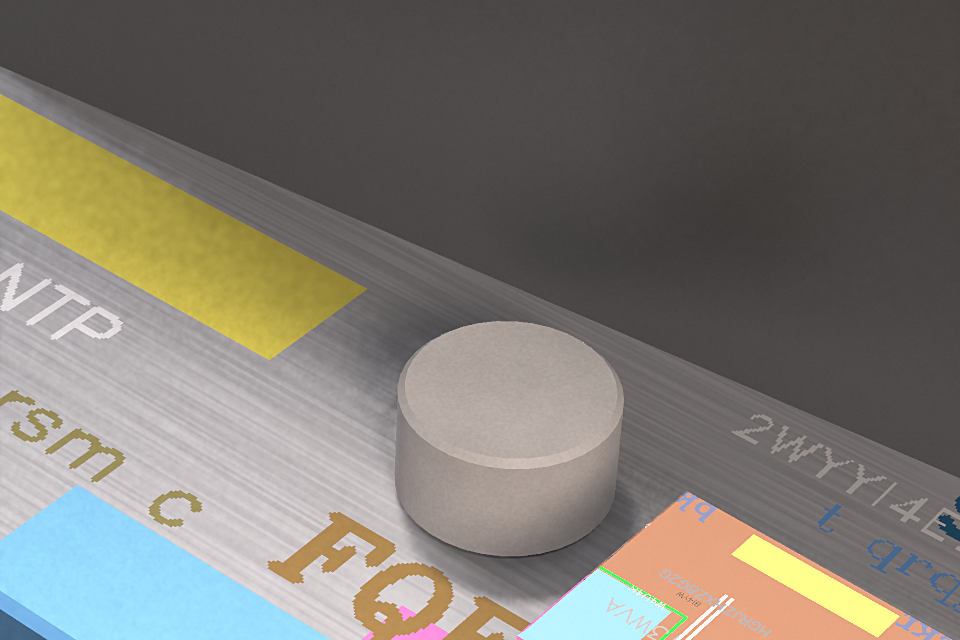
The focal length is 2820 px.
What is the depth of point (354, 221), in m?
0.61
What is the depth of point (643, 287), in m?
0.57
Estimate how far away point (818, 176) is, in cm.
53.0
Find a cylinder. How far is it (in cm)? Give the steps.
Location: (507, 438)
Endpoints: (505, 555), (512, 321)
Apparent span = sqrt((512 - 505)**2 + (555 - 321)**2) = 234 px
Real span ~ 4.7 cm
Distance = focal length * real span / apparent span = 2820 * 4.7 / 234 = 56.6 cm
